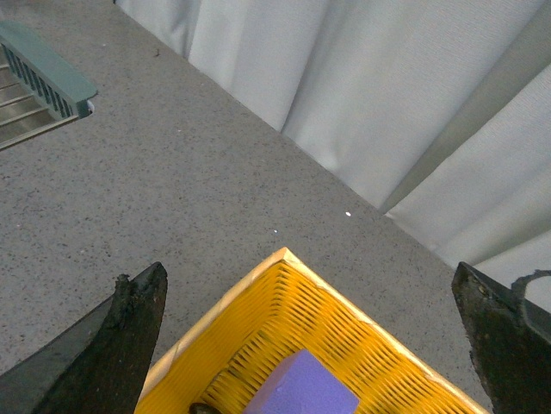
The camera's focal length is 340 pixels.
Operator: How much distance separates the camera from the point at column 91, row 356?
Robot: Around 7 centimetres.
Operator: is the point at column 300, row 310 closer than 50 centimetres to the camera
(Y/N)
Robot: Y
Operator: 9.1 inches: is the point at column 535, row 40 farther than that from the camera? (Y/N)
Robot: Y
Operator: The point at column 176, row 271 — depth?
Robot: The camera is 35 centimetres from the point at column 176, row 271.
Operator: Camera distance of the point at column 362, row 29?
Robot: The camera is 38 centimetres from the point at column 362, row 29.
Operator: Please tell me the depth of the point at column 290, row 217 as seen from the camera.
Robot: It's about 44 centimetres away.
